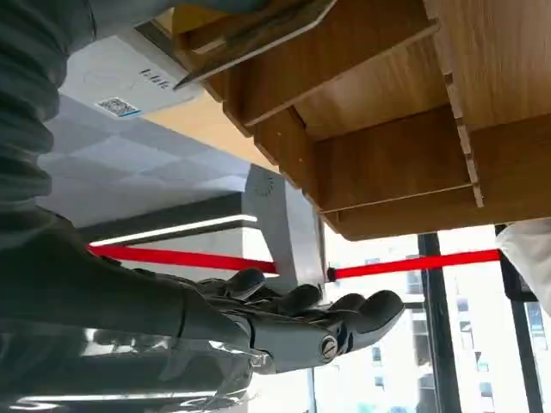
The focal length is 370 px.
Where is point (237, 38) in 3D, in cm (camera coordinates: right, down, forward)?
(-1.5, -6.6, 14.7)

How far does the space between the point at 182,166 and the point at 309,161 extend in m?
2.536

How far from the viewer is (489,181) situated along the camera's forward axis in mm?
221

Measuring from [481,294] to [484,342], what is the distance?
0.408m

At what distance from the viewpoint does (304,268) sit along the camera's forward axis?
4.604ft

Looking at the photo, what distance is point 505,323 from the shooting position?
300.7 cm

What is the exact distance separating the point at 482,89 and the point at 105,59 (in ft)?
0.729

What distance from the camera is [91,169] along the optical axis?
2655 mm

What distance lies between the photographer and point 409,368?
3.362 metres

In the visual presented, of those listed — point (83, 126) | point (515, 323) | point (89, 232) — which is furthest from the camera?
point (89, 232)

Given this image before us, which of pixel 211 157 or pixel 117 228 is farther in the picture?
pixel 117 228

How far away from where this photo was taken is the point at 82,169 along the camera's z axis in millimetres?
2647

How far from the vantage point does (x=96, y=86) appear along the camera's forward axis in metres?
0.257

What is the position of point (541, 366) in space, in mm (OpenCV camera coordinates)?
(2130, 1284, 2799)

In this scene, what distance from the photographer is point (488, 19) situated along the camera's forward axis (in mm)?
169

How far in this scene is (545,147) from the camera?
0.208 metres

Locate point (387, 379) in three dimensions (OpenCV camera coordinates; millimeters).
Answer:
(1068, 1642, 3438)

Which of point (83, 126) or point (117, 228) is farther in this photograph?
point (117, 228)

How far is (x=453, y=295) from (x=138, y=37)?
361.9cm

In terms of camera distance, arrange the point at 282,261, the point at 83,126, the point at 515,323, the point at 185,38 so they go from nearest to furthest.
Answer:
the point at 185,38 < the point at 282,261 < the point at 83,126 < the point at 515,323

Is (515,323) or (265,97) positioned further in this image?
(515,323)

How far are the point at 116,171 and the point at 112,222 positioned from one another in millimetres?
1531

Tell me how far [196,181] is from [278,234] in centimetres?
175.9
